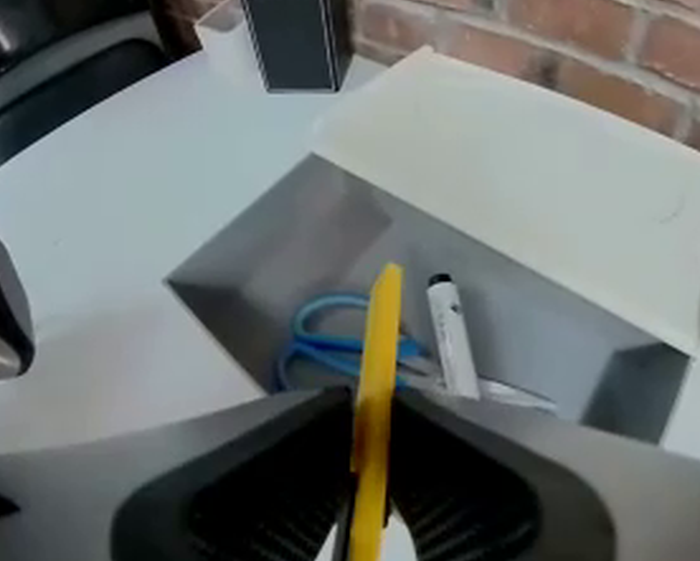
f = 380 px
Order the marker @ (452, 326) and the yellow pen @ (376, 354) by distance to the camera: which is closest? The yellow pen is closer to the camera.
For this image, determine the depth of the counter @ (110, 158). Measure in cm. Around 37.0 centimeters.
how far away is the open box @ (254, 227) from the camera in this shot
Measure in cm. Depth: 22.7 centimeters.
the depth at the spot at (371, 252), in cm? 25.8 centimeters.
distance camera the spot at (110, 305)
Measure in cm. Around 27.1 centimeters.
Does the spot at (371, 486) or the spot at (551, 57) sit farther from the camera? The spot at (551, 57).
